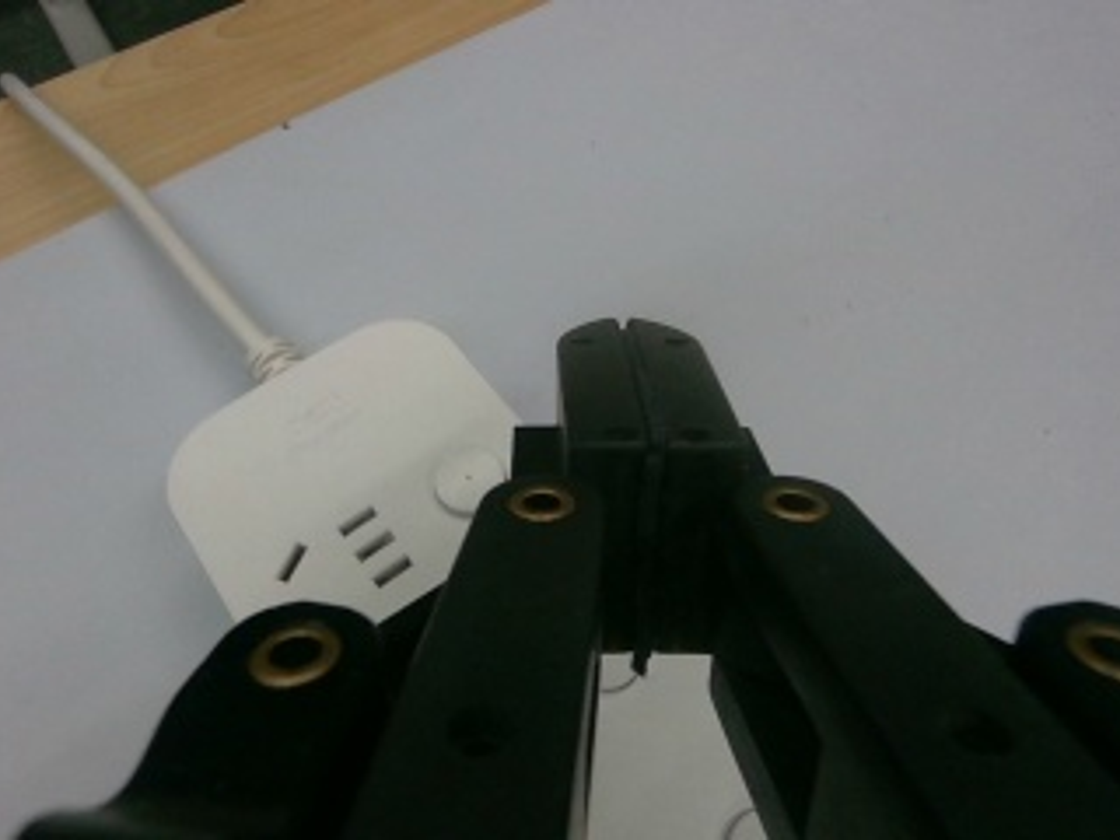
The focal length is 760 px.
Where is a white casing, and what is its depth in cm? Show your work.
Position in the image: (341, 467)
Edges: (209, 568), (499, 399)
Size in the image = √((499 − 209)² + (568 − 399)²) = 336 px
Actual size ≈ 6.6 cm
Distance from the camera = focal length × actual size / size in the image = 760 × 6.6 / 336 = 14.9 cm
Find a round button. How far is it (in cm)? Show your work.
Position in the image: (470, 470)
Edges: (441, 501), (488, 454)
Size in the image = √((488 − 441)² + (501 − 454)²) = 66 px
Actual size ≈ 1.3 cm
Distance from the camera = focal length × actual size / size in the image = 760 × 1.3 / 66 = 15.0 cm
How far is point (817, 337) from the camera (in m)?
0.210
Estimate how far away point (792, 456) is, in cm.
19.2
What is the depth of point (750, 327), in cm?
21.1
